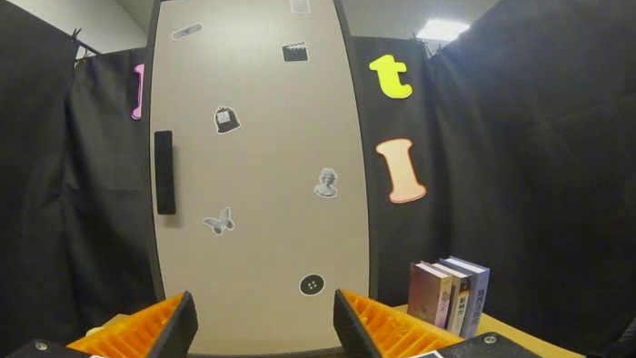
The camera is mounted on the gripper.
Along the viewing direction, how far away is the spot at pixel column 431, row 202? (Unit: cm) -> About 109.8 centimeters
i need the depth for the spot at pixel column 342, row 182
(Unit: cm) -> About 41.1 centimeters
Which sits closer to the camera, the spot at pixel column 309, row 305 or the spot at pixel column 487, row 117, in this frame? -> The spot at pixel column 309, row 305
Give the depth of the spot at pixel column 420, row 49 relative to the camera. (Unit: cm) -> About 115.2 centimeters
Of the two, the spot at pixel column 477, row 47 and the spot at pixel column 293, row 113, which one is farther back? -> The spot at pixel column 477, row 47
